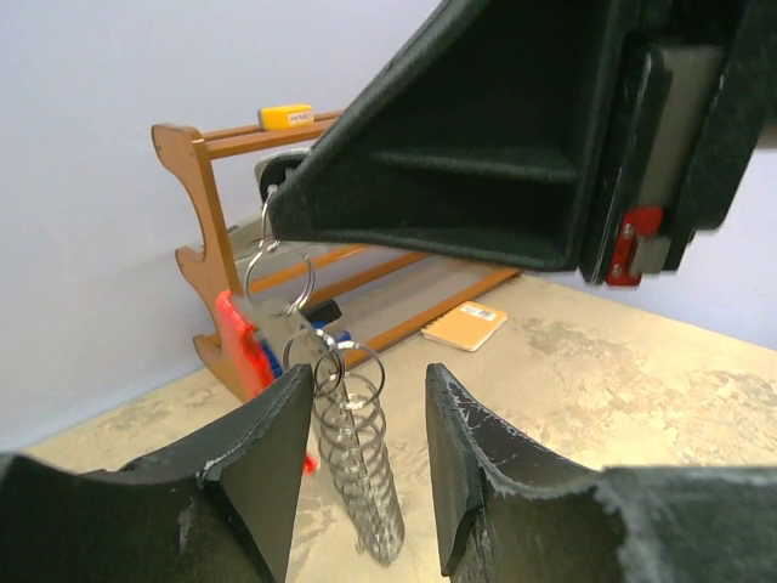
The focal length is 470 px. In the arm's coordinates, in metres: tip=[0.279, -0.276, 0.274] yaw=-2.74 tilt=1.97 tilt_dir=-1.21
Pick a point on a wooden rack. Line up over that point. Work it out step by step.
Wooden rack: pixel (187, 151)
Going straight down, the gripper lands at: (368, 375)
Error right in the image ≈ -0.161 m
Error up in the image ≈ 0.290 m
Image right, in the arm's axes = (cos(yaw), sin(yaw)) = (cos(-2.74), sin(-2.74)) = (-0.920, -0.391)
Image up, in the arm's axes = (-sin(yaw), cos(yaw)) = (0.391, -0.920)
Move = error right * image right + error up * image up = -0.161 * (-0.920, -0.391) + 0.290 * (0.391, -0.920) = (0.262, -0.204) m
Target = tip + move = (0.279, -0.276) + (0.262, -0.204) = (0.541, -0.480) m
Length of the move = sqrt(0.262^2 + (-0.204)^2) = 0.332 m
Lined up to begin with (within 0.02 m)? 0.332 >= 0.02, so no
